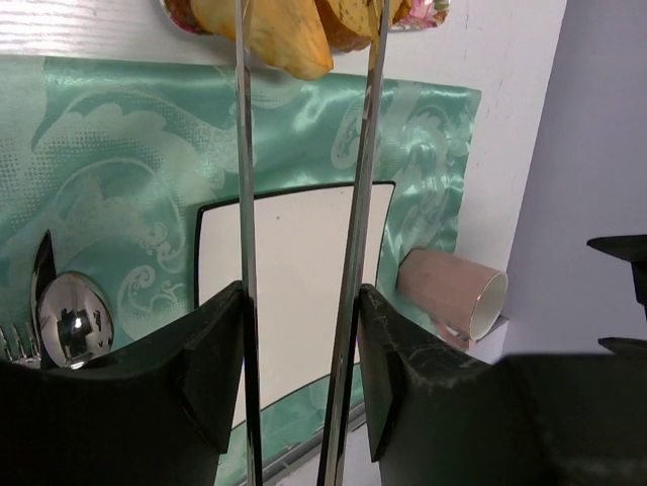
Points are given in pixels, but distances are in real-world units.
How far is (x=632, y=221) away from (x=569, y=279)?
143 mm

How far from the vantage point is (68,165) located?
22.5 centimetres

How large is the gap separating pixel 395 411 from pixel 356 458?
1.895 feet

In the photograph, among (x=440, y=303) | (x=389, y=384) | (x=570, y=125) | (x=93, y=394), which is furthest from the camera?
(x=570, y=125)

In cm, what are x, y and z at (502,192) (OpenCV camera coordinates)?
(30.3, -8.7, 64.0)

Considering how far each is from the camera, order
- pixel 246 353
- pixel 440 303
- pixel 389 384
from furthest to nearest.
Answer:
pixel 440 303
pixel 246 353
pixel 389 384

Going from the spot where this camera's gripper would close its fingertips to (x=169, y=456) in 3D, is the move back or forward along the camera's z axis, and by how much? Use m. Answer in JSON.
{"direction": "back", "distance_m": 0.075}

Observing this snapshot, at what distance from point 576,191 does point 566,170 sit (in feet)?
0.14

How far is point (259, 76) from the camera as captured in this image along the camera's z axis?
28.5 centimetres

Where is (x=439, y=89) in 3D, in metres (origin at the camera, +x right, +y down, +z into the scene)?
(0.135, -0.171, 0.431)

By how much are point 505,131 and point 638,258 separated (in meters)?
0.30

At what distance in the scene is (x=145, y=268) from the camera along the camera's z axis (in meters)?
0.28

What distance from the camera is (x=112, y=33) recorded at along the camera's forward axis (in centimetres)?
22.4

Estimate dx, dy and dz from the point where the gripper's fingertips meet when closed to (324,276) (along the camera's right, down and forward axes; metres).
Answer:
(0.013, 0.013, 0.241)

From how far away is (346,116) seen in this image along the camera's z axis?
348 millimetres

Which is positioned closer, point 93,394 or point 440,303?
point 93,394

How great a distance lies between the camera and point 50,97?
0.21 meters

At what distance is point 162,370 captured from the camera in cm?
7.1

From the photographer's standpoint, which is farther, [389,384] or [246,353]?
[246,353]

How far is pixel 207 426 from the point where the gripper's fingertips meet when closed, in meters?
0.06

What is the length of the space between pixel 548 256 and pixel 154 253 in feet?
2.39

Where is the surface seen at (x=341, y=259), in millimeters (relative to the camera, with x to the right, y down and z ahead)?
(25, 13, 401)

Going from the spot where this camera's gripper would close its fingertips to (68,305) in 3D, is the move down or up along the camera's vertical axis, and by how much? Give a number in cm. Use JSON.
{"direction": "down", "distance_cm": 2.0}

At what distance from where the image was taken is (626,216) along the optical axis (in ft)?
2.16

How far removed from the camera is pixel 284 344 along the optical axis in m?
0.38

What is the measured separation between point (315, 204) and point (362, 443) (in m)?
0.40

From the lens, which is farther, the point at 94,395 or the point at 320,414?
the point at 320,414
